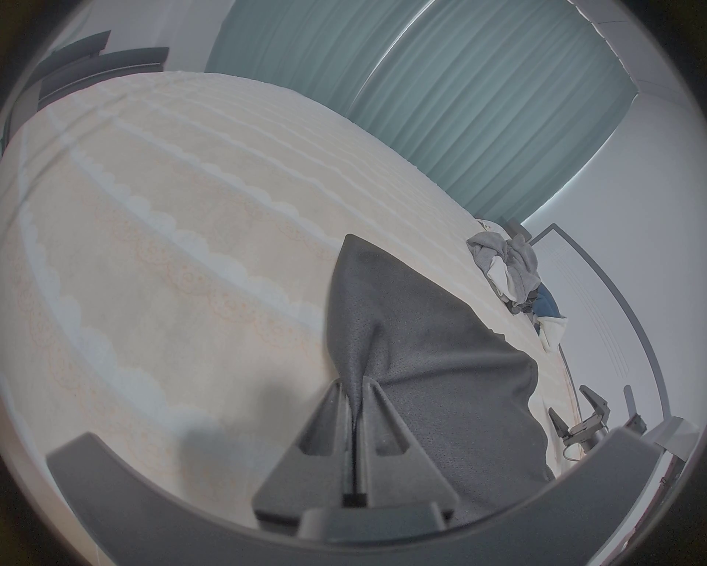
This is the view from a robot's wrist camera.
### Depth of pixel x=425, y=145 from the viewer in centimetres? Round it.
118 cm

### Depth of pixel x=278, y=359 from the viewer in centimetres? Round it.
9 cm

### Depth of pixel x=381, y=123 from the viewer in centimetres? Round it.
115 cm

